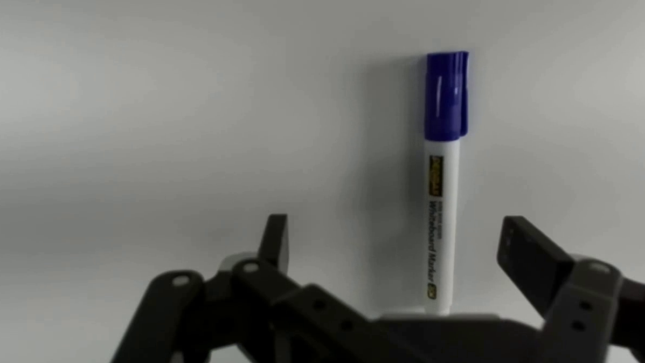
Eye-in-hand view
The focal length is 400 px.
Would you say the spot at pixel column 364, row 287 sits under 10 centimeters away from the camera? Yes or no?
no
Camera distance of the spot at pixel column 464, row 95?
Estimated at 17.6 centimeters.
Give me the range from the camera to the marker at pixel column 447, row 212.
About 18.6 centimeters.
the depth at the spot at pixel column 359, row 33?
The spot at pixel column 359, row 33 sits about 17.3 centimeters away.
What distance separates the spot at pixel column 359, row 33 from the marker at pixel column 447, row 212?
Best guess: 9.1 centimeters.
